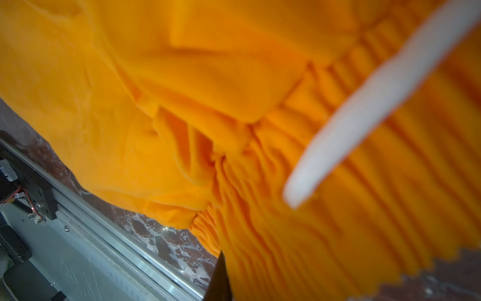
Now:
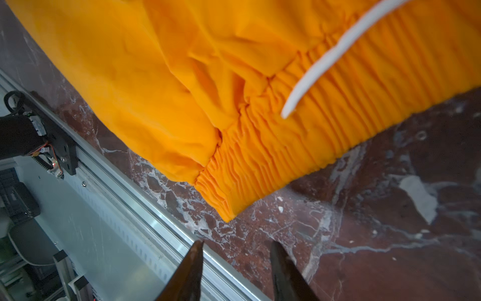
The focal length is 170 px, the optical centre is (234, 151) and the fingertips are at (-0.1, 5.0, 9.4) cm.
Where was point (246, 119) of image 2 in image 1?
[224, 181]
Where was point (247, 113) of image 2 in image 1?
[225, 171]
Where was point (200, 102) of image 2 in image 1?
[167, 148]
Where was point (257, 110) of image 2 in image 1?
[239, 173]
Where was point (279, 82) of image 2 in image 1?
[275, 131]
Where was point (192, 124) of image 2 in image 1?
[163, 178]
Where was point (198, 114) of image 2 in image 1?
[168, 163]
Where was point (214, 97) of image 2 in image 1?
[181, 141]
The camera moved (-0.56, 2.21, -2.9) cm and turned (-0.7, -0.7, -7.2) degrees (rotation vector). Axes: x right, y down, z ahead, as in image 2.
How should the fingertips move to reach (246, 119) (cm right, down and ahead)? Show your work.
Match in image 1: (224, 181)
Lens distortion: small
With the camera's turn undone = (224, 181) rotated by (0.7, 0.7, 7.2) degrees = (223, 177)
Shift in y = 177 - 119 = 58 px
Pixels from centre = 177 - 151 = 26 px
Depth = (focal length * move down - pixels from centre * move ahead) / shift = (170 * 2.21 - 26 * (-2.9)) / 58 = (375.7 - (-75.4)) / 58 = 451.1 / 58 = 7.8 cm
Right of the camera = (x - centre x) * depth / focal length = (246 - 234) * 7.8 / 170 = 0.6 cm
Down from the camera = (y - centre y) * depth / focal length = (119 - 151) * 7.8 / 170 = -1.5 cm
From the fingertips = (right, down, depth) - fingertips = (0.6, -1.5, 7.8) - (-0.1, 5.0, 9.4) = (0.7, -6.5, -1.6) cm
Would closing now pinch that exact spot? no
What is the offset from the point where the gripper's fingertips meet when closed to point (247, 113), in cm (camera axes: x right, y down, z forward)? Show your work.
Match in image 1: (225, 171)
Lens distortion: small
With the camera's turn undone = (225, 171) rotated by (0.7, 0.7, 7.2) degrees = (225, 168)
Shift in y = 168 - 113 = 55 px
Pixels from centre = 168 - 151 = 17 px
Depth = (focal length * move down - pixels from centre * move ahead) / shift = (170 * 2.21 - 17 * (-2.9)) / 55 = (375.7 - (-49.3)) / 55 = 425 / 55 = 7.7 cm
Right of the camera = (x - centre x) * depth / focal length = (247 - 234) * 7.7 / 170 = 0.6 cm
Down from the camera = (y - centre y) * depth / focal length = (113 - 151) * 7.7 / 170 = -1.7 cm
From the fingertips = (right, down, depth) - fingertips = (0.6, -1.7, 7.7) - (-0.1, 5.0, 9.4) = (0.7, -6.7, -1.7) cm
Would closing now pinch that exact spot? no
